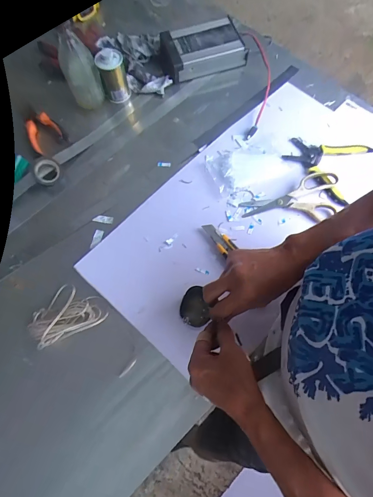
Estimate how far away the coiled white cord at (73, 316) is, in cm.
50.7
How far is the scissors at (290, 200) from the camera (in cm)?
56.5
